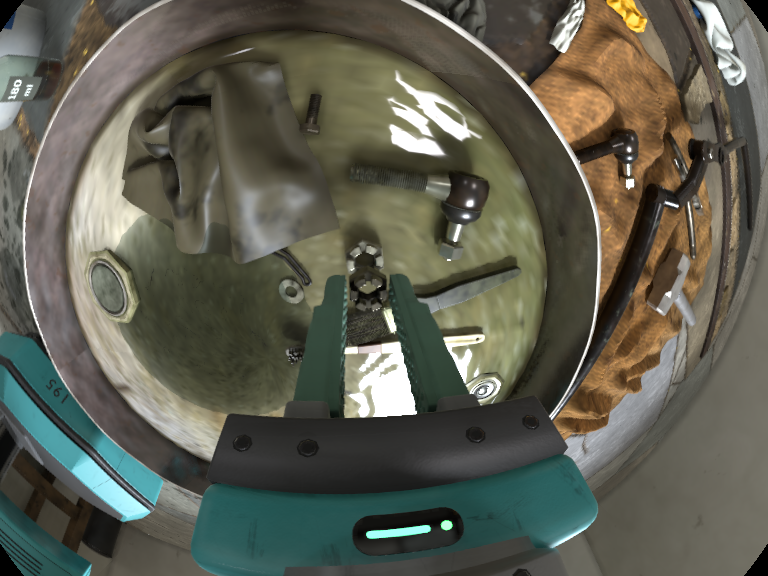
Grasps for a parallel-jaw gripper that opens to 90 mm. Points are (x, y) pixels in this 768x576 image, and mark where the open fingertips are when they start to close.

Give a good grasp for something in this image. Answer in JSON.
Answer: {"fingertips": [[287, 115], [337, 115]]}

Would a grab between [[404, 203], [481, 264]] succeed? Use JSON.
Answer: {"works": true}

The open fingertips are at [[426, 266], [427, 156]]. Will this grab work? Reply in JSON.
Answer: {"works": true}

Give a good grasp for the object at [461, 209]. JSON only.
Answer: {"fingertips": [[414, 207], [419, 155]]}

